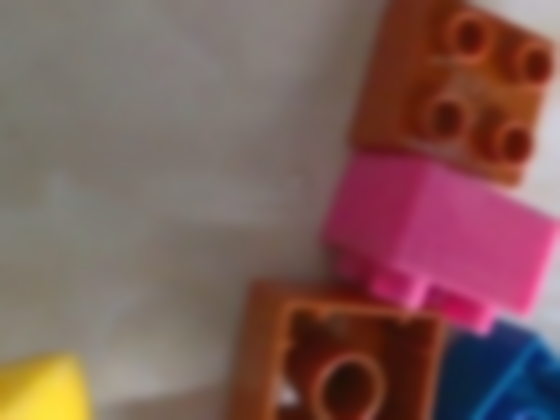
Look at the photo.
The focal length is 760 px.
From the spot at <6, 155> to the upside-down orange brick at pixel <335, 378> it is 7 centimetres.
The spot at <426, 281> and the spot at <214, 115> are 5 centimetres apart.
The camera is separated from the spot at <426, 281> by 13 centimetres.
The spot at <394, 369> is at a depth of 14 centimetres.
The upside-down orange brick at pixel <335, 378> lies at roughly 14 centimetres from the camera.
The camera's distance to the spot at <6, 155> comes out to 13 centimetres.
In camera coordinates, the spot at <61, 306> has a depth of 14 centimetres.
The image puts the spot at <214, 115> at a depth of 14 centimetres.
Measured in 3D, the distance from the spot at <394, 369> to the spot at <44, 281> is 6 centimetres.
